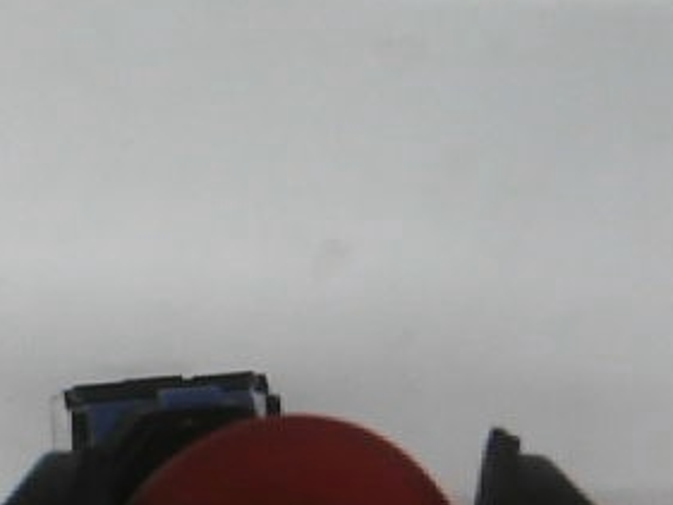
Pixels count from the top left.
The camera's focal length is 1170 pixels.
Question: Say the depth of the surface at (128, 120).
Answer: 27.2 cm

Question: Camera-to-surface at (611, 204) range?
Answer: 29.5 cm

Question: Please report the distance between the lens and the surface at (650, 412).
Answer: 28.6 cm

